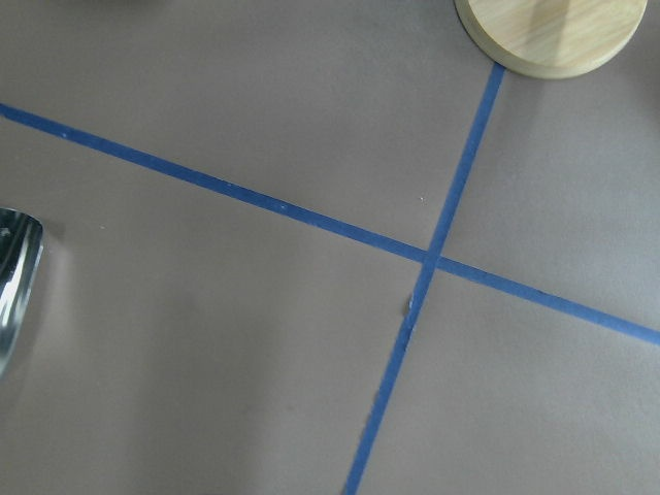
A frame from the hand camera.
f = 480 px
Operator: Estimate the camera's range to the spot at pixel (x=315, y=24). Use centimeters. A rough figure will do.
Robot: The camera is 36 centimeters from the spot at pixel (x=315, y=24).
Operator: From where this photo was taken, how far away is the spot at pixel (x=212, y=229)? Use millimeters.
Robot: Roughly 356 millimeters from the viewpoint.
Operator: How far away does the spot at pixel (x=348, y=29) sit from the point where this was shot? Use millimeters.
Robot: It's about 362 millimeters away.
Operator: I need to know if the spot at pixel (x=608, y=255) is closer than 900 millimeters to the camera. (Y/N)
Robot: Y
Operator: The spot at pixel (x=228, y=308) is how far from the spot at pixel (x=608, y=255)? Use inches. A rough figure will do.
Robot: Roughly 12 inches.
